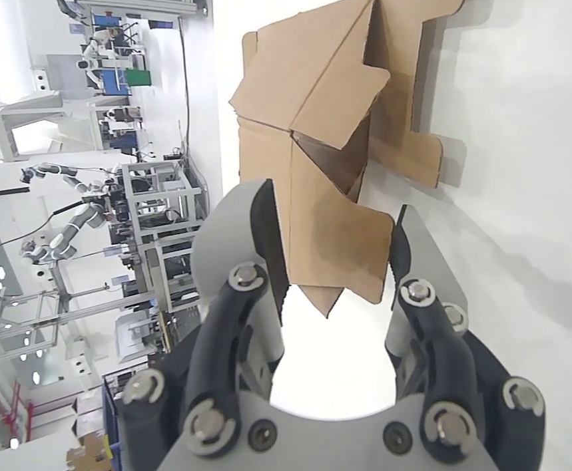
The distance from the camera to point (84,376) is 6.344 m.
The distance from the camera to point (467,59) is 0.111 m.
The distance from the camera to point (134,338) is 3.976 m.
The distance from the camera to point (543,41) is 0.085 m.
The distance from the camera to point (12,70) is 5.934 m.
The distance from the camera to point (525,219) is 0.103 m.
